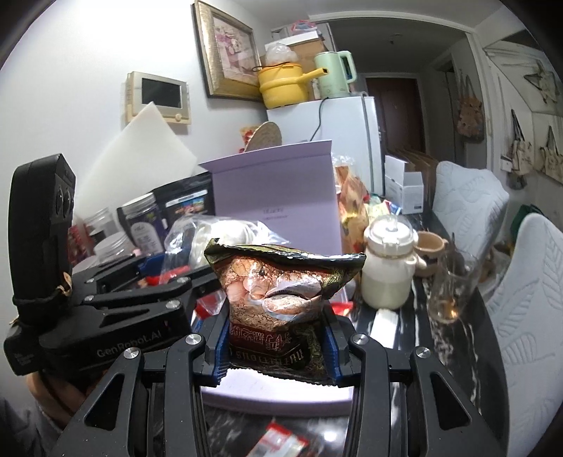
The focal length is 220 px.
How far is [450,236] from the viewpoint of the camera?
1.716ft

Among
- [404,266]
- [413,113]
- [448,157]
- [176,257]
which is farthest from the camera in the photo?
[413,113]

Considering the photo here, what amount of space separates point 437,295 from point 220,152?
2.623ft

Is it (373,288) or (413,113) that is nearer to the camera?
(373,288)

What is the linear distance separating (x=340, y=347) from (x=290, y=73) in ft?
3.418

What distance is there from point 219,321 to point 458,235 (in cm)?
69.0

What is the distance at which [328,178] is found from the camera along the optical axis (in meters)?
0.353

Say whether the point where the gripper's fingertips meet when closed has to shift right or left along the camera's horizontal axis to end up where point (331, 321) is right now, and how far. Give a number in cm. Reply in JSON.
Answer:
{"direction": "right", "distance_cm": 2.2}

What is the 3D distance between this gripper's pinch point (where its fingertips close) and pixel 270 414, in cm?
22.0

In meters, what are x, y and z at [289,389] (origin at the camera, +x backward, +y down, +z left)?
(-0.253, 0.212, -0.018)

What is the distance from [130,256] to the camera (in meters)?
0.163

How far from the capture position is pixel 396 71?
2311mm

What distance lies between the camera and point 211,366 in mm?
66

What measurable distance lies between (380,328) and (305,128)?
88.0cm

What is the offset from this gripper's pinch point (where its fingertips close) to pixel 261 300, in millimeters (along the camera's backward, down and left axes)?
(42, -11, 7)

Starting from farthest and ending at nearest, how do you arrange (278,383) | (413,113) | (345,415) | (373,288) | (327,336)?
(413,113)
(373,288)
(278,383)
(345,415)
(327,336)

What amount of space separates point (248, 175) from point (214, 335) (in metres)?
0.335

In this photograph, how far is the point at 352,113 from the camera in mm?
791

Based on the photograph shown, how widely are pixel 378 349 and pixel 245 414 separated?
269 millimetres

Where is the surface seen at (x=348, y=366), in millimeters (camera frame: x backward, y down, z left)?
(-65, 45, -26)

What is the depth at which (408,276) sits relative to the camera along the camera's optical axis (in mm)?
302

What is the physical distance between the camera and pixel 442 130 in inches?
84.94

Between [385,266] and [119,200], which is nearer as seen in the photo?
[385,266]

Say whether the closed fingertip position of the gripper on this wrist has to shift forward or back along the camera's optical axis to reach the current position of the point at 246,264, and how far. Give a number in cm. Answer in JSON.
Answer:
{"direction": "back", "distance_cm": 3.0}

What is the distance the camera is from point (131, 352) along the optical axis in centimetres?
6.2

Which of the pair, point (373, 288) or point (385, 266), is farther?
point (373, 288)

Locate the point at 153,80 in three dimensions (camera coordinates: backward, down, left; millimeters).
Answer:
(-400, -436, 339)
